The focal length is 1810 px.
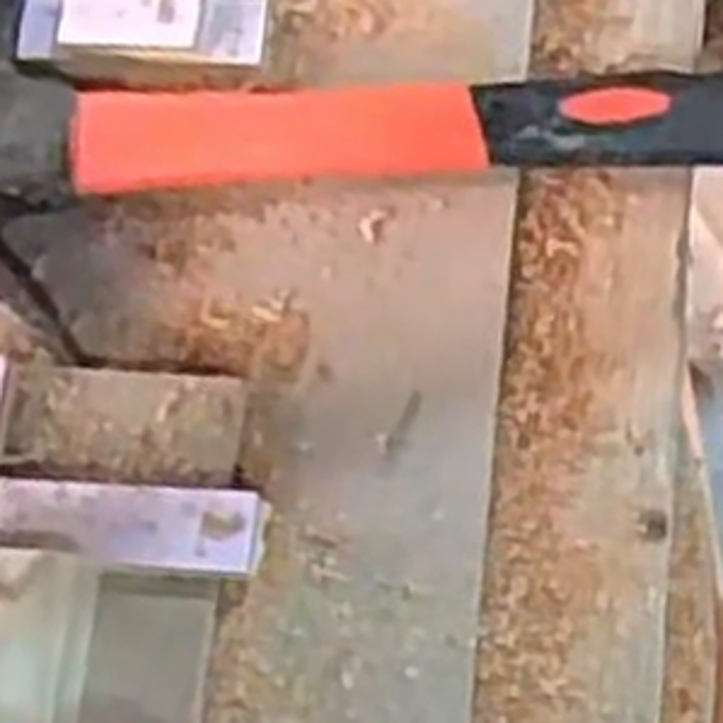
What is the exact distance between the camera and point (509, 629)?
0.38 metres

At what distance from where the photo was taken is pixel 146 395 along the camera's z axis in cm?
39.6

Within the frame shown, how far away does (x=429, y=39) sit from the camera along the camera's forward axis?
42.4 cm

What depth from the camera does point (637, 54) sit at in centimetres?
42.0

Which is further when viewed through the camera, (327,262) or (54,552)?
(327,262)

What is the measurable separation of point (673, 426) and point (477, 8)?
0.11 metres

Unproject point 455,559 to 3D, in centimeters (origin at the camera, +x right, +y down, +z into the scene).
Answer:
(2.0, 4.2, 38.4)

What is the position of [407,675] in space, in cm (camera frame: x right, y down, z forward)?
(1.0, 6.5, 37.6)

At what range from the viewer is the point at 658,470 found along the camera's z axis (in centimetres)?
38.8

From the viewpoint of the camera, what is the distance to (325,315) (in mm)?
406

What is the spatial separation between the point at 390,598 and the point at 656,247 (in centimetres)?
9.9

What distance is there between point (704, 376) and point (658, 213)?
0.49 m

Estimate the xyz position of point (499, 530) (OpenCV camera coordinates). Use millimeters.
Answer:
(30, 36, 386)

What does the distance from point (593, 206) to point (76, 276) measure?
11.9 centimetres

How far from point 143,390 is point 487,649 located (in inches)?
3.64

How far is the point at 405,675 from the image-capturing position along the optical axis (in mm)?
376

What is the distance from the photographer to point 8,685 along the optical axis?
1.195 ft

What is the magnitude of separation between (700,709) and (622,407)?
6.7cm

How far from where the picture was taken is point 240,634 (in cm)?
38.4
